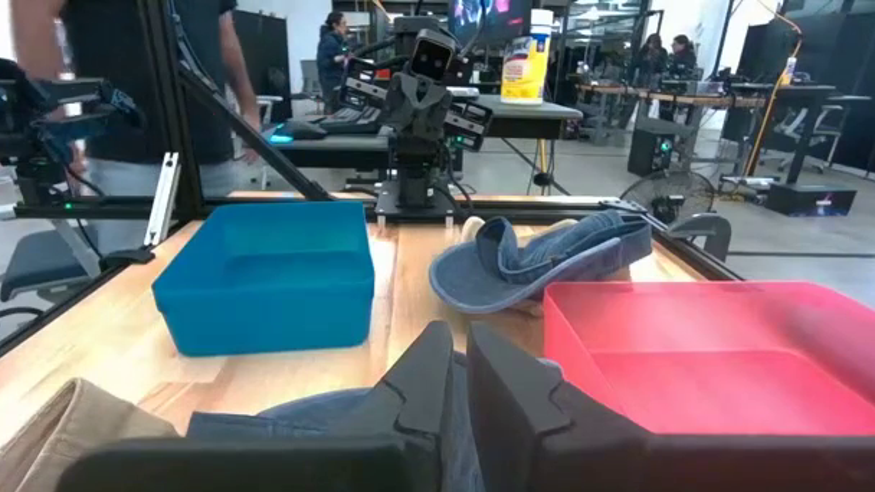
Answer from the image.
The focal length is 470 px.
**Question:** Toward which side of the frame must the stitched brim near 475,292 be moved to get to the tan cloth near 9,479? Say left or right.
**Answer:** left

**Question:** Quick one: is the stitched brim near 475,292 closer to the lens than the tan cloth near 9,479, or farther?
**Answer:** farther

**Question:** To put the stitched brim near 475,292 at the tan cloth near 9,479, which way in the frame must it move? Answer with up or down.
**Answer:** down

